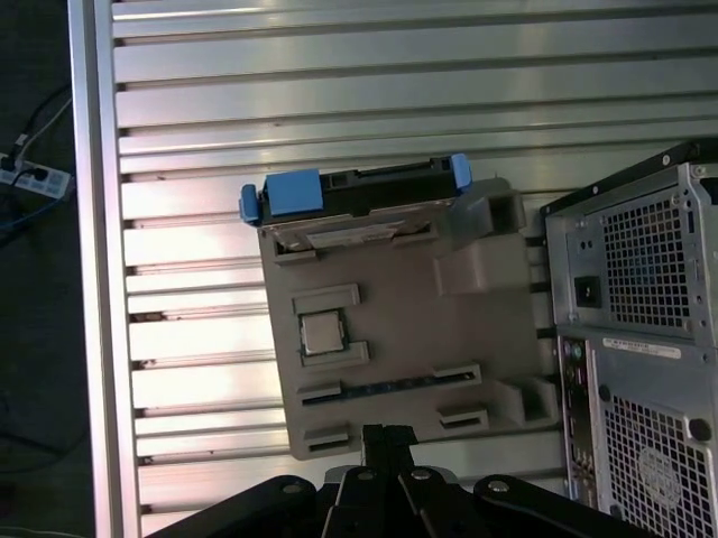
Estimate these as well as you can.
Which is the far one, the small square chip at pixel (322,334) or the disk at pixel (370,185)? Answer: the small square chip
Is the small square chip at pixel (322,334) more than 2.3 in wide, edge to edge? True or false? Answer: false
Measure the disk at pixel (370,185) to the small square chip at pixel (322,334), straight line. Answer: 166 mm
